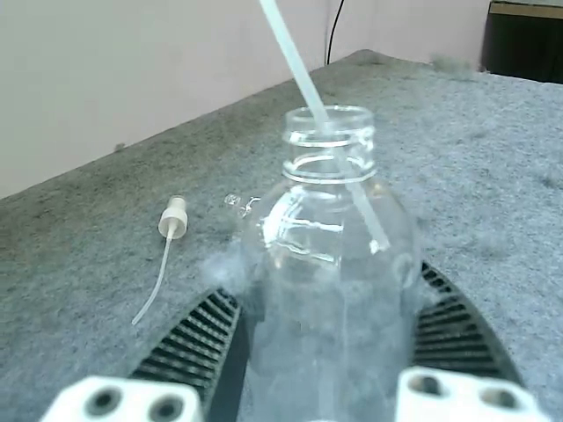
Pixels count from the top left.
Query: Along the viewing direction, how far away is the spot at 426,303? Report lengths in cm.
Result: 9.7 cm
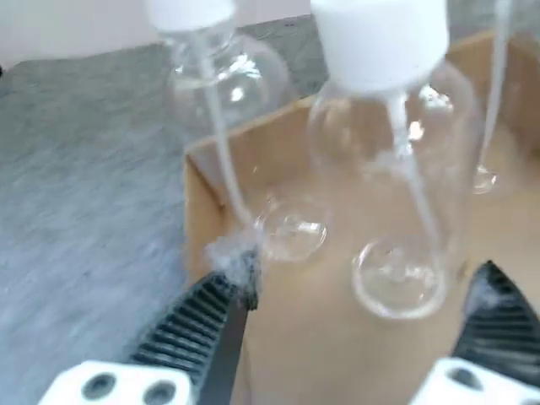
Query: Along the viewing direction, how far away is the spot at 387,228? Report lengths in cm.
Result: 16.4 cm
